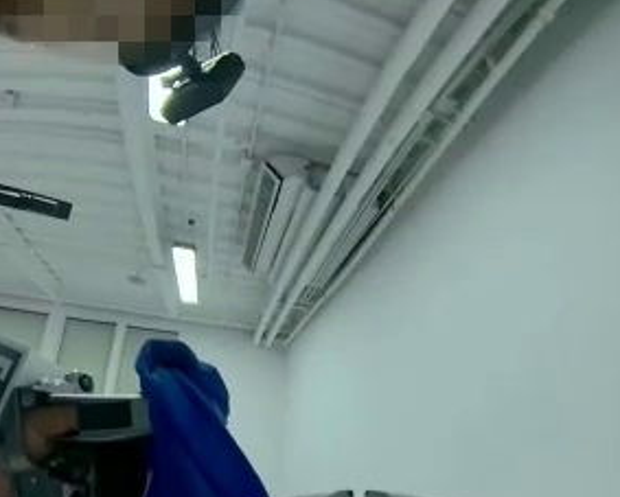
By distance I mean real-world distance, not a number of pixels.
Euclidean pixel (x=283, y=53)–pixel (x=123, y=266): 2.8 meters
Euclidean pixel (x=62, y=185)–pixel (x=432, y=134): 2.7 meters
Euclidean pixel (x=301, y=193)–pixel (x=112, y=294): 3.3 meters
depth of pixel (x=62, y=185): 2.5 meters
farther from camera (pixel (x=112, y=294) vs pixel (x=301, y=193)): pixel (x=112, y=294)
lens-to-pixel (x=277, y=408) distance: 4.1 meters
